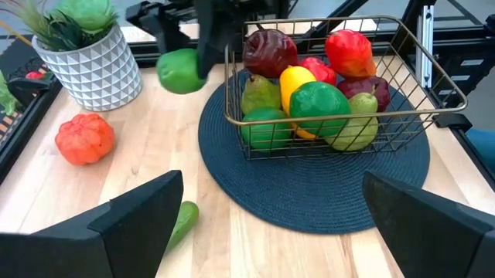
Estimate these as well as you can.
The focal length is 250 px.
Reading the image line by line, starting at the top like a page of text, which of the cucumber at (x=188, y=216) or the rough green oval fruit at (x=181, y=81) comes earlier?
the rough green oval fruit
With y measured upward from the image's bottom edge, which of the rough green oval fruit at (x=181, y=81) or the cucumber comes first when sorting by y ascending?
the cucumber
